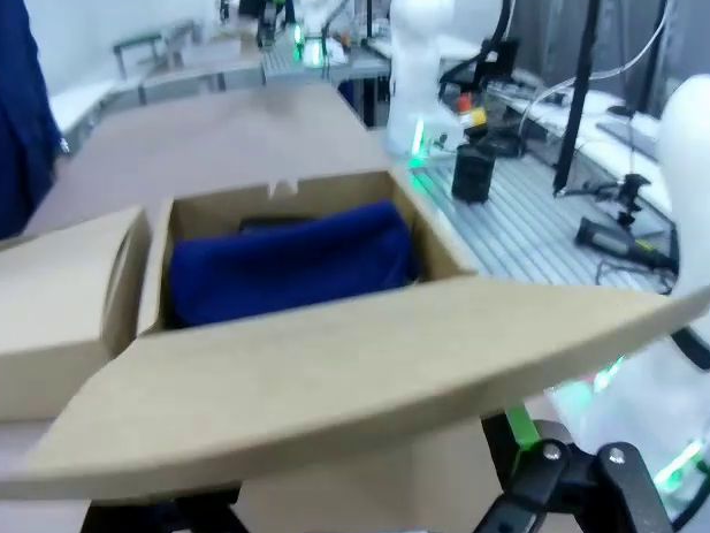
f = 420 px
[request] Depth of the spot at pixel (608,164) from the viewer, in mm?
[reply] Approximately 770 millimeters.
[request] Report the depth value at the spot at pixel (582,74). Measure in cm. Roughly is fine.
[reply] Around 52 centimeters.
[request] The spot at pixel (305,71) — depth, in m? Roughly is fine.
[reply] Somewhere near 1.77 meters.
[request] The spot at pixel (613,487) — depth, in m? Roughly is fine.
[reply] I'd say 0.07 meters.
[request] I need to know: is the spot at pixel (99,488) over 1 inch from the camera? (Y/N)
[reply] Y.
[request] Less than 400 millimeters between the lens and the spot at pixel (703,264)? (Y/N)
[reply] Y.
